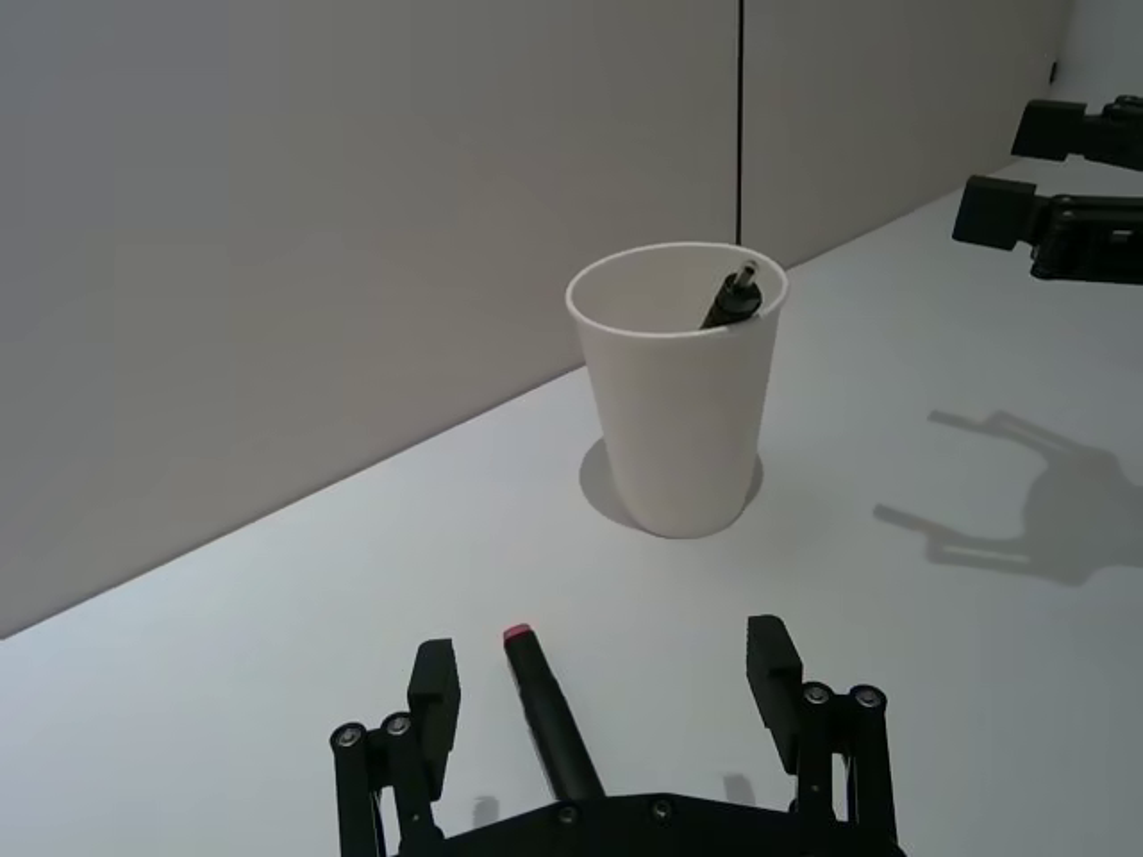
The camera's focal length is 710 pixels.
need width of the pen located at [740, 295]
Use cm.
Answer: Around 1.6 centimeters.
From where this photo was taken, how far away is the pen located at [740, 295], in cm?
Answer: Around 24.0 centimeters.
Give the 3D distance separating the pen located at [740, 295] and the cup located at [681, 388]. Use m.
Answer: Around 0.042 meters.
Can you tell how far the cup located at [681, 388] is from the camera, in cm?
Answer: Around 26.3 centimeters.
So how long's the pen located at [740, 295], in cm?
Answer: Around 2.3 centimeters.
